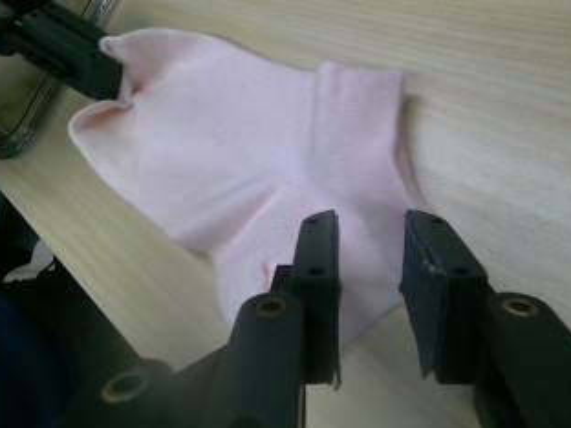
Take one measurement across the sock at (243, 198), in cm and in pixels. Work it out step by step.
Actual size ≈ 9.7 cm
Endpoints: (223, 311), (269, 61)
Apparent size = sqrt((269 - 223)^2 + (311 - 61)^2) = 254 px
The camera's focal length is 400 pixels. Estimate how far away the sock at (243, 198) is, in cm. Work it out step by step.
Depth = focal length * actual size / apparent size = 400 * 9.7 / 254 = 15.3 cm
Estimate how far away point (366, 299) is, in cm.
10.2
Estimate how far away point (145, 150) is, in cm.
17.5
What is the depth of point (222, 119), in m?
0.160
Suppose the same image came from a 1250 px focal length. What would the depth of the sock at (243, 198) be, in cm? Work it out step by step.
Depth = focal length * actual size / apparent size = 1250 * 9.7 / 254 = 47.7 cm
